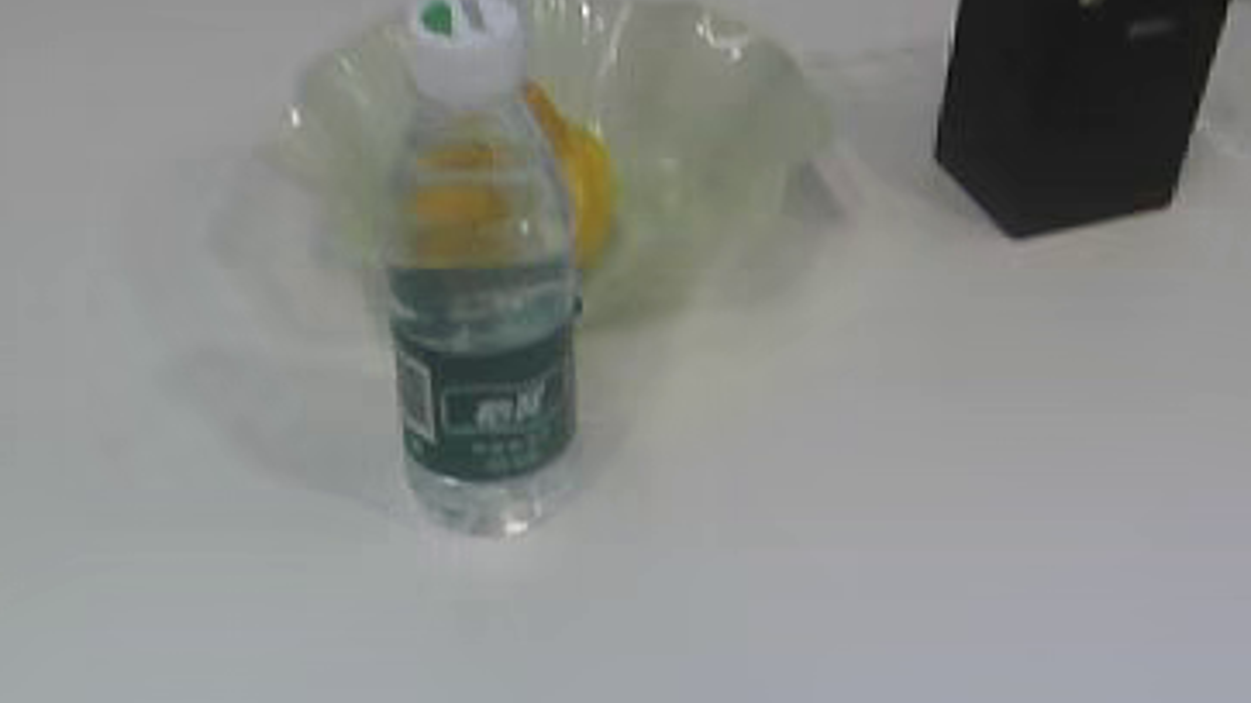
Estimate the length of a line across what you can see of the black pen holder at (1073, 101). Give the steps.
Actual span ≈ 9.6 cm
Opposite edges: (954, 57), (1202, 100)
Span in pixels = sqrt((1202 - 954)^2 + (100 - 57)^2) = 252 px
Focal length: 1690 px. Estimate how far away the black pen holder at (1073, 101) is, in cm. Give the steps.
Depth = focal length * actual span / span in pixels = 1690 * 9.6 / 252 = 64.4 cm
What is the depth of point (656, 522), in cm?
57.1
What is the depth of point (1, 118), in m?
0.767
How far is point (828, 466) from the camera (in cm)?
58.8
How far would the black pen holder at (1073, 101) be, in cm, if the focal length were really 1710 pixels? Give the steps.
Depth = focal length * actual span / span in pixels = 1710 * 9.6 / 252 = 65.1 cm
